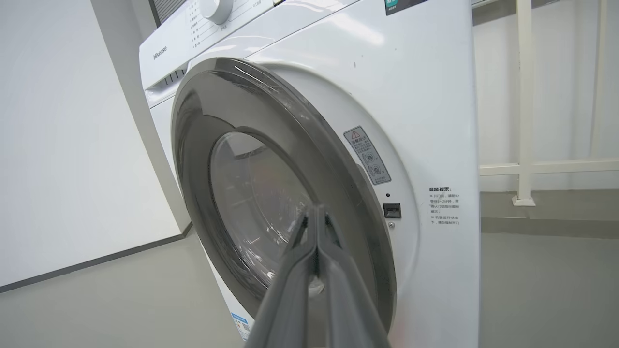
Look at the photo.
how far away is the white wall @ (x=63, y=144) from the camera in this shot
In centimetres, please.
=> 132.5 cm
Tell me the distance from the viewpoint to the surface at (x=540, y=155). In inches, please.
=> 35.6 in
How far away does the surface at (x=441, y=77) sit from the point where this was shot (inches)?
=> 9.3 in
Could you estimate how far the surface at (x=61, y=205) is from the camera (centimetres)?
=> 139.9 cm
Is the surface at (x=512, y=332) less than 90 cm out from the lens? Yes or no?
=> yes
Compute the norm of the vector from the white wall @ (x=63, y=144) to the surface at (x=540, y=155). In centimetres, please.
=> 236.9 cm
